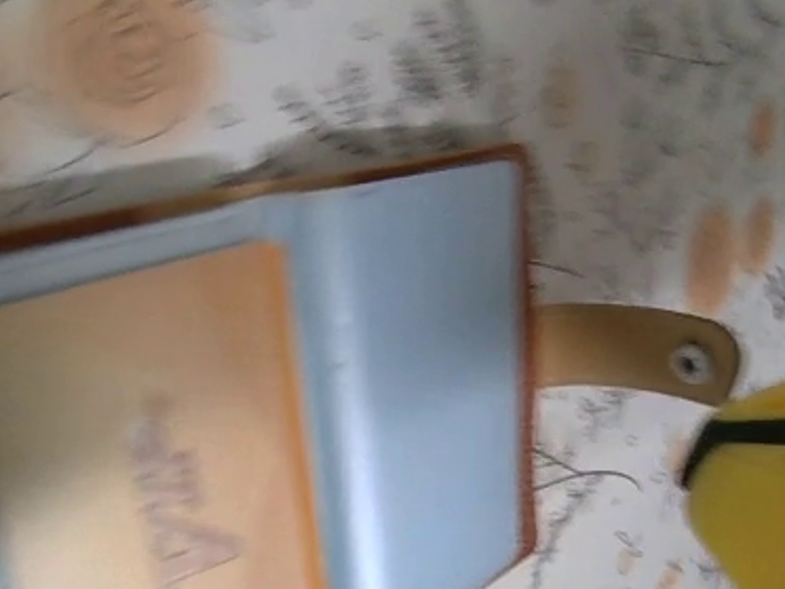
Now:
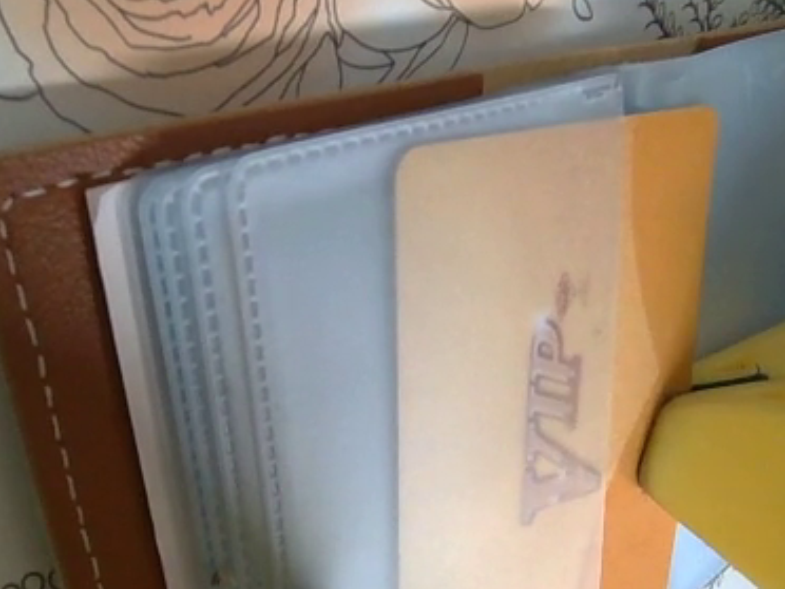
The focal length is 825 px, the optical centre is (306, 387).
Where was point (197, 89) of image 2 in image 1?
out of view
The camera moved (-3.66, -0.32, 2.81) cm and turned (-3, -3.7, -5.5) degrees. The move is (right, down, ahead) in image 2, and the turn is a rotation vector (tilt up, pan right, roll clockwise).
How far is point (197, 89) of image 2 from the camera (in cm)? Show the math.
Same point in image 1: out of view, so can't triangulate
Depth by eye ≈ 7.8 cm
